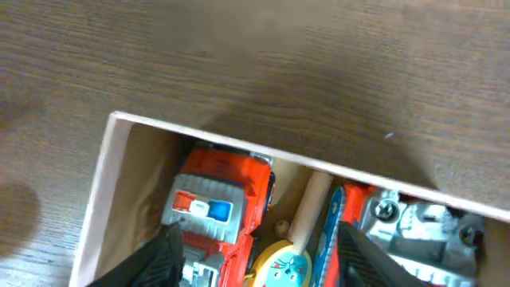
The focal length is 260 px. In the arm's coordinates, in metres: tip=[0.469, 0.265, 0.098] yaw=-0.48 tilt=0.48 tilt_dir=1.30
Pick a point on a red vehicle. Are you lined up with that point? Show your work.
Red vehicle: pixel (217, 202)
Where the gripper would land: (263, 204)
Offset right in the image: about -0.021 m
Offset up in the image: about 0.006 m
Image right, in the arm's axes = (cos(yaw), sin(yaw)) = (cos(-0.48), sin(-0.48)) = (0.887, -0.462)
Image up, in the arm's axes = (-sin(yaw), cos(yaw)) = (0.462, 0.887)
Move = offset right * image right + offset up * image up = -0.021 * (0.887, -0.462) + 0.006 * (0.462, 0.887) = (-0.016, 0.015) m
Target = tip + move = (0.469, 0.265) + (-0.016, 0.015) = (0.453, 0.280) m
Distance to move = sqrt((-0.016)^2 + 0.015^2) = 0.022 m
Lined up (within 0.02 m)? 0.022 >= 0.02, so no
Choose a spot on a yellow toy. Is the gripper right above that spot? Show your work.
Yellow toy: pixel (278, 267)
Where the gripper would land: (263, 204)
Offset right in the image: about 0.009 m
Offset up in the image: about -0.043 m
Image right, in the arm's axes = (cos(yaw), sin(yaw)) = (cos(-0.48), sin(-0.48)) = (0.887, -0.462)
Image up, in the arm's axes = (-sin(yaw), cos(yaw)) = (0.462, 0.887)
Move = offset right * image right + offset up * image up = 0.009 * (0.887, -0.462) + (-0.043) * (0.462, 0.887) = (-0.012, -0.042) m
Target = tip + move = (0.469, 0.265) + (-0.012, -0.042) = (0.457, 0.223) m
Distance to move = sqrt((-0.012)^2 + (-0.042)^2) = 0.044 m
Lined up (within 0.02 m)? 0.044 >= 0.02, so no
